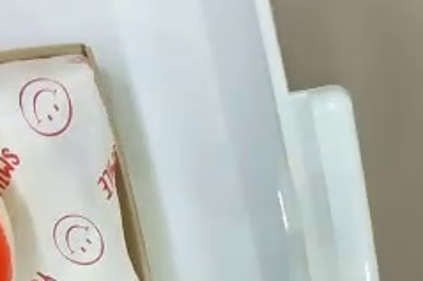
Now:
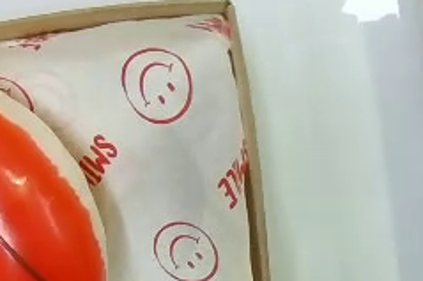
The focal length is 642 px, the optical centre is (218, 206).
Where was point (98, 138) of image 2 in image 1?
[4, 150]
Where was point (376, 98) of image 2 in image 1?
[216, 108]
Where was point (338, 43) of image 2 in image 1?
[183, 67]
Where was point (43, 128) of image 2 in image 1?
out of view
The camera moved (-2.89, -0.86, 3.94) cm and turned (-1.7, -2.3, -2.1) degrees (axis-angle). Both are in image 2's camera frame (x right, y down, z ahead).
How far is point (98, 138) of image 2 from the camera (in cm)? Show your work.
In image 1: (4, 150)
Lens distortion: too large to triangulate
Depth: about 16.0 cm
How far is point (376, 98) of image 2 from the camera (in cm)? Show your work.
In image 1: (216, 108)
Lens distortion: too large to triangulate
Depth: about 14.7 cm
